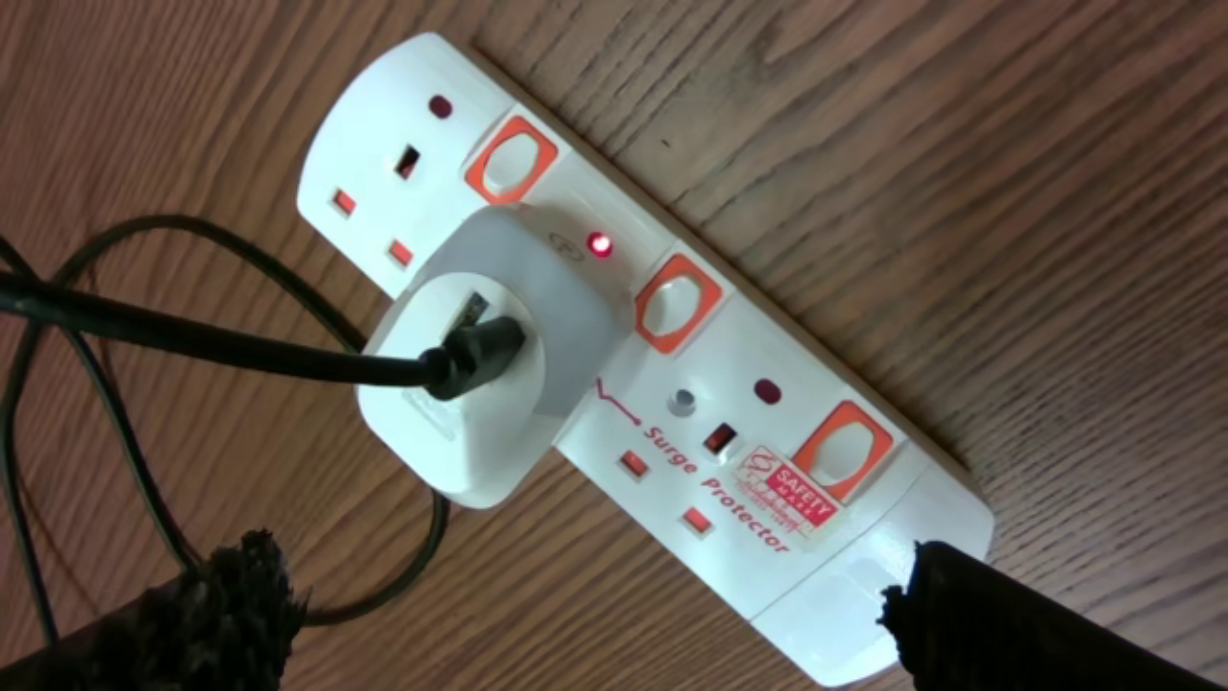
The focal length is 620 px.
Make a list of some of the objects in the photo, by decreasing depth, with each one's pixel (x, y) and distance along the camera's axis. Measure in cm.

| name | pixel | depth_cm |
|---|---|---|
| white power strip | [795, 492] | 15.4 |
| white usb power adapter | [522, 263] | 12.9 |

